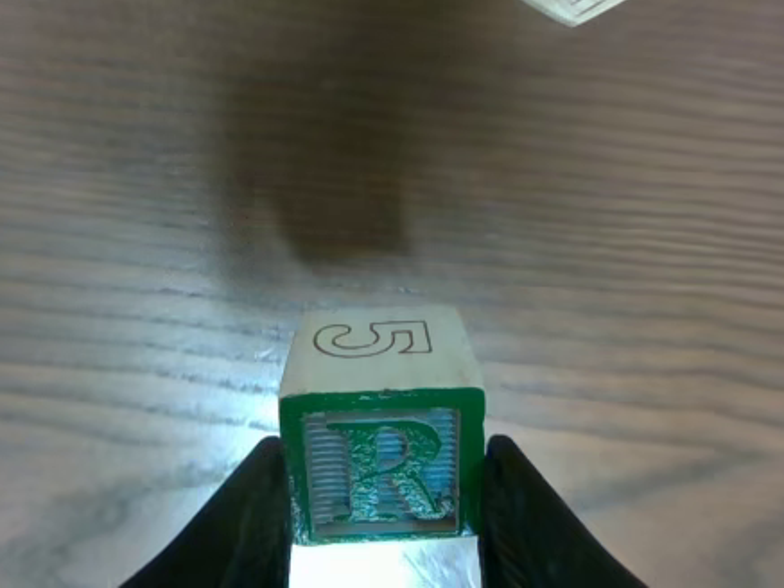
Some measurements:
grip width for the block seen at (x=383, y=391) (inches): 1.2
